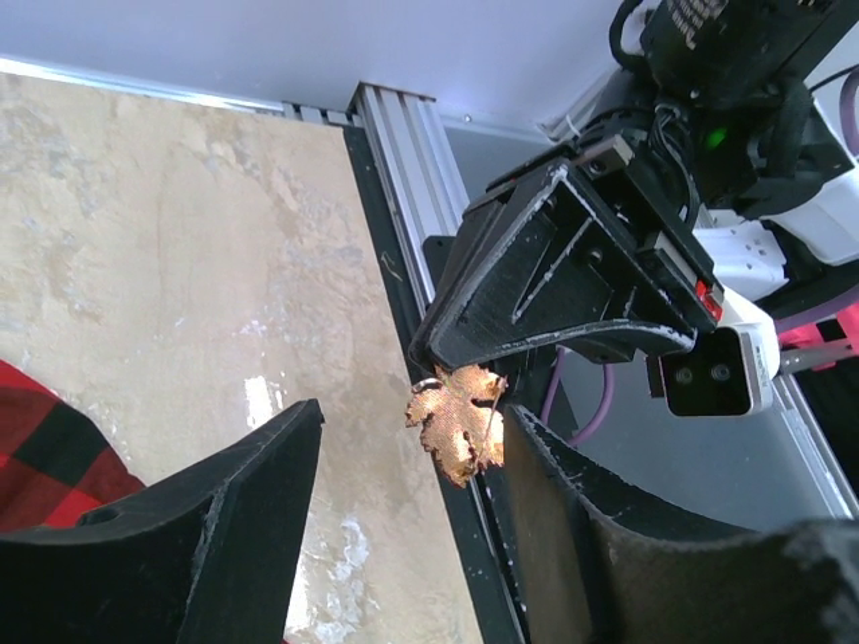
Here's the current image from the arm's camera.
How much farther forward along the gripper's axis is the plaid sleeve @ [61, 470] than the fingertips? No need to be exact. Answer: Approximately 6 centimeters.
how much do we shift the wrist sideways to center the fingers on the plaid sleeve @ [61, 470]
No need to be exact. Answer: 21 centimeters left, roughly.
